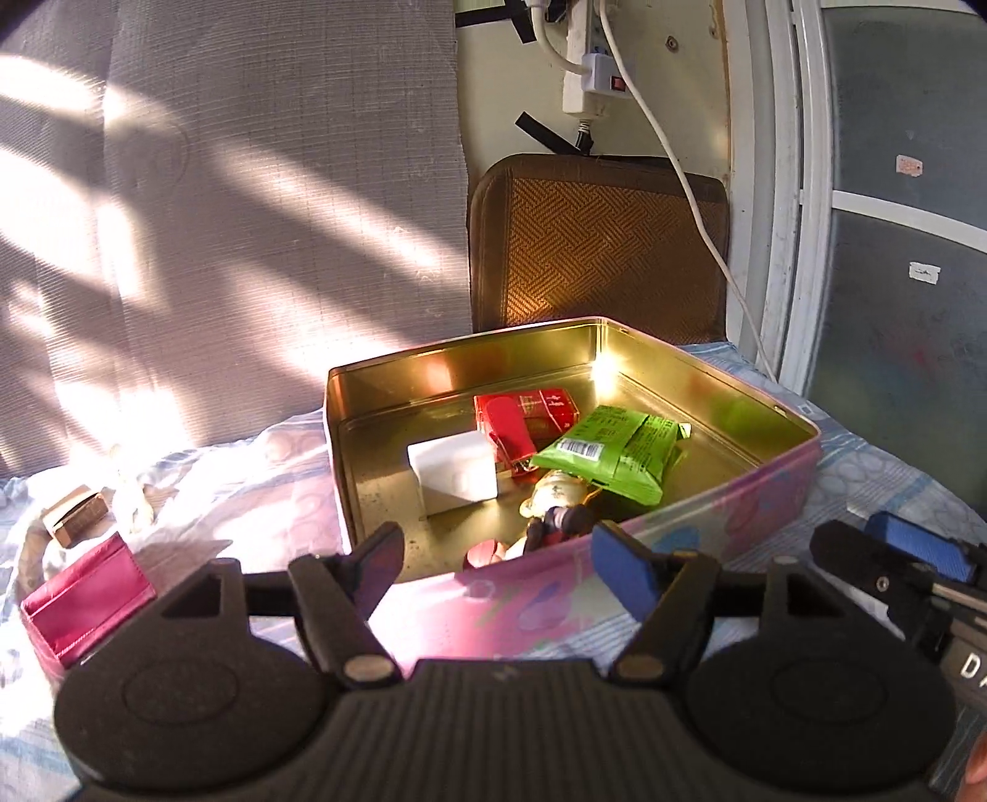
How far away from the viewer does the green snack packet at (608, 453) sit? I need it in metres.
0.31m.
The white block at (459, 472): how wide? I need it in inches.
2in.
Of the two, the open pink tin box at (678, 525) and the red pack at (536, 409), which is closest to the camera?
The open pink tin box.
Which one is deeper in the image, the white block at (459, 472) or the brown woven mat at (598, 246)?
The brown woven mat.
